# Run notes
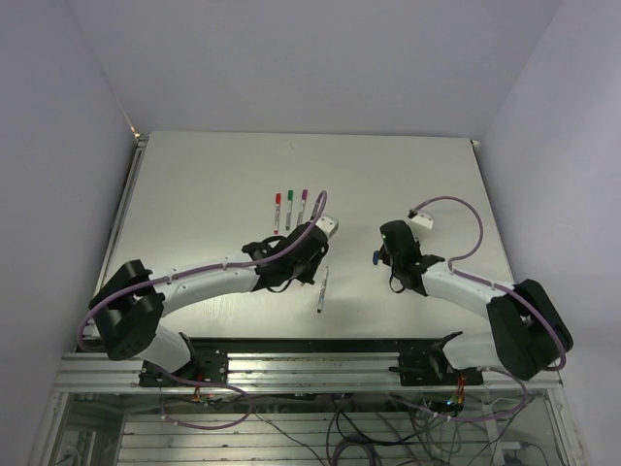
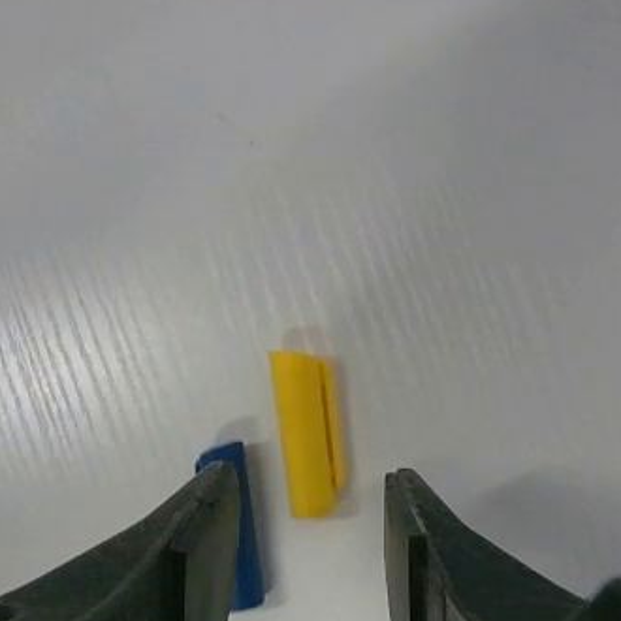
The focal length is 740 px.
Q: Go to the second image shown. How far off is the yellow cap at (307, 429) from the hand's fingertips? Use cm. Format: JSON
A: {"value_cm": 3.2}
